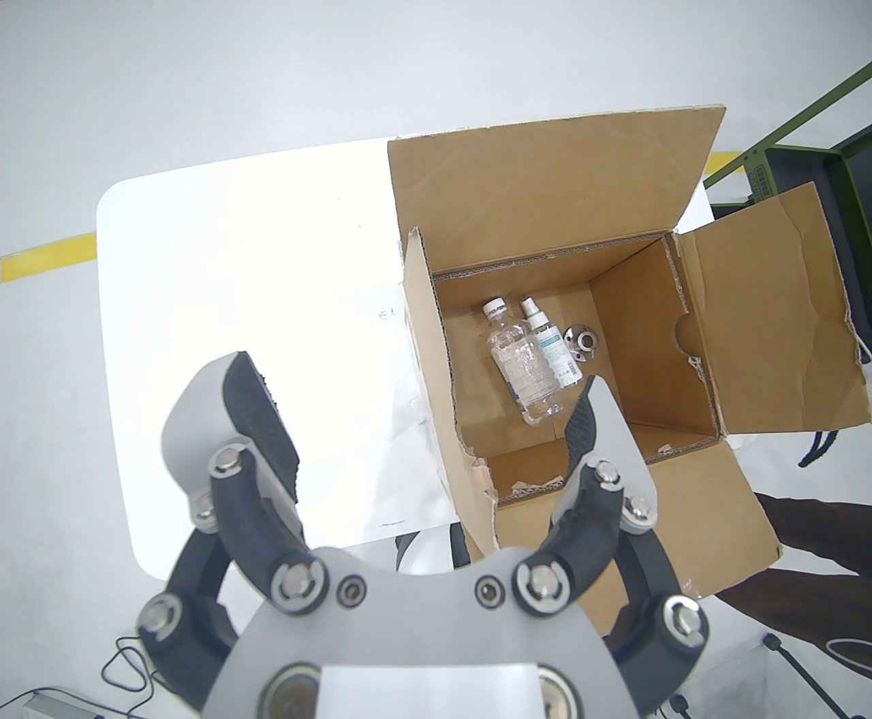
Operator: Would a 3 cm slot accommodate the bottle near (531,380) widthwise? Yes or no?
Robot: no
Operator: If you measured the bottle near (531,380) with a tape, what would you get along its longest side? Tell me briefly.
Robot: Somewhere around 17.9 cm.
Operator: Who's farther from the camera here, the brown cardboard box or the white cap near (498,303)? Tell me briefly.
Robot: Looks like the white cap.
